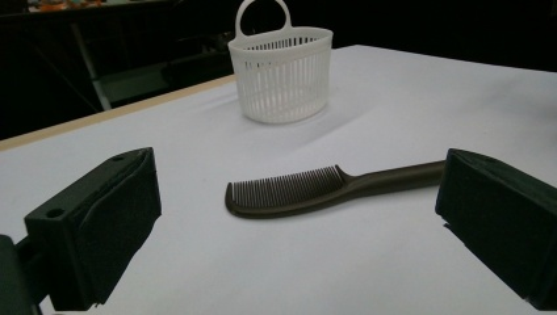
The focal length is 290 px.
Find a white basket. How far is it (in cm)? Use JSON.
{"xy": [281, 58], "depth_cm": 31.0}
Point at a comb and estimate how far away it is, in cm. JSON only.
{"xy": [300, 193], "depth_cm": 24.4}
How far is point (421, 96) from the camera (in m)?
0.420
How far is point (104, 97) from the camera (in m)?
1.468
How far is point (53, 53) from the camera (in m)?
1.297
